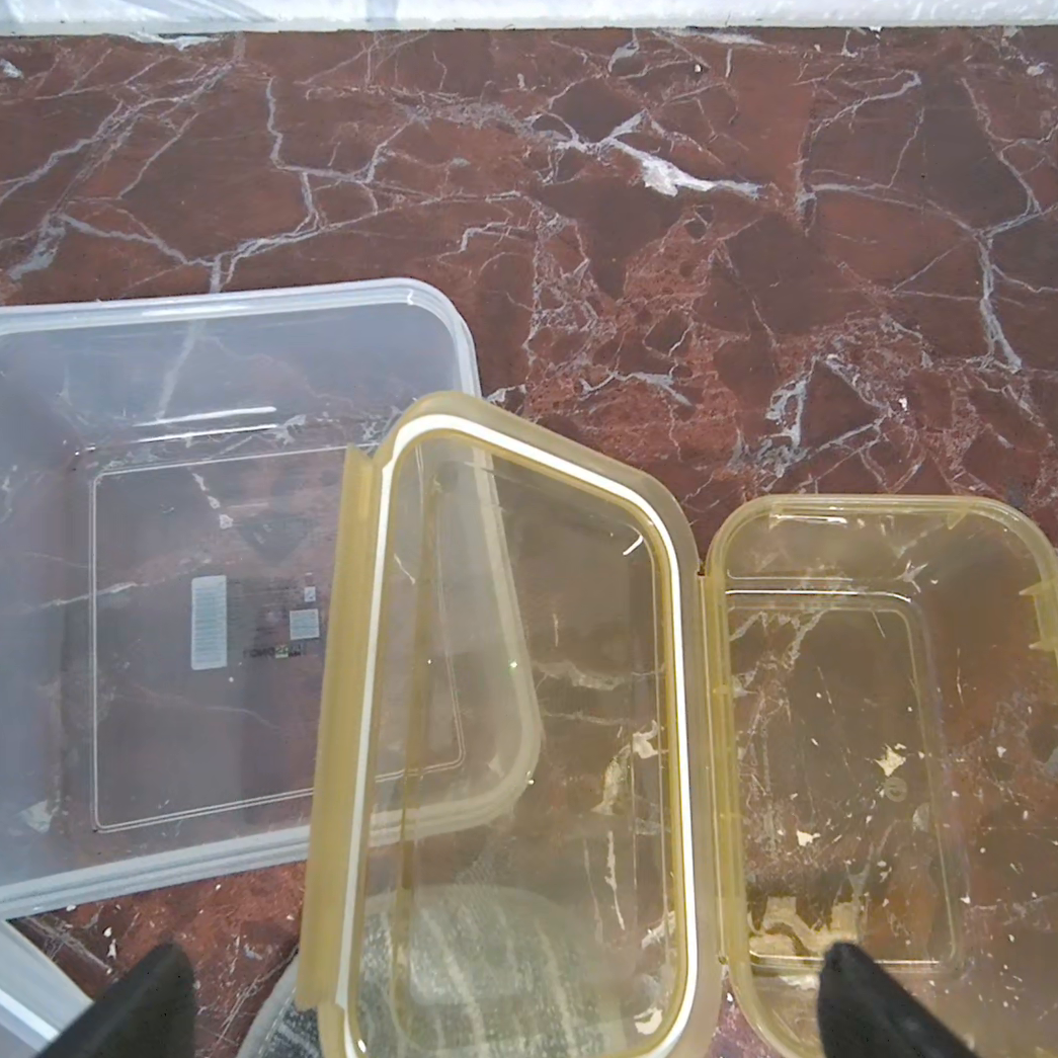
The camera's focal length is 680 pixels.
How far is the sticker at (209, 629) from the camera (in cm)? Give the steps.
Physical span ≈ 3.5 cm
Edge pixels: (209, 576), (209, 668)
Span in the image = 668 - 576 = 92 px
Depth = focal length × physical span / span in the image = 680 × 3.5 / 92 = 25.9 cm
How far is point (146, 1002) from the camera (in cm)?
8.3
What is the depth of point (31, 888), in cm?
17.6
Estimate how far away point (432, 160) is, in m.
0.35
